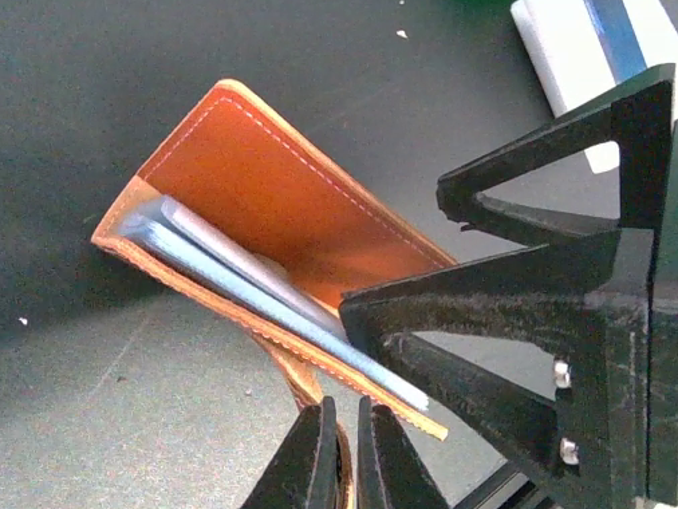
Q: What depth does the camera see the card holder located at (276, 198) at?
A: 14.6 centimetres
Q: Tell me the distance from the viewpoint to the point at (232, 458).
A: 18.6 centimetres
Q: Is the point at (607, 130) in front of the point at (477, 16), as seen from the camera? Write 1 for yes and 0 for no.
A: 1
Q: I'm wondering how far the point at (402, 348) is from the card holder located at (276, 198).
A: 5.3 centimetres
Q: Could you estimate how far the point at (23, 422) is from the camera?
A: 15.1 centimetres
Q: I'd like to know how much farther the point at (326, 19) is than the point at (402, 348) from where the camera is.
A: 10.1 centimetres
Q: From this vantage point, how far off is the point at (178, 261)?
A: 12.1 centimetres
